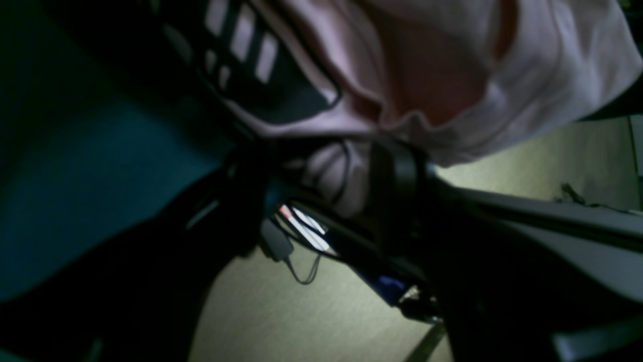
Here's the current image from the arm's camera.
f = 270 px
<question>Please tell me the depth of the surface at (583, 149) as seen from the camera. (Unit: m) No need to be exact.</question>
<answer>roughly 1.37m</answer>
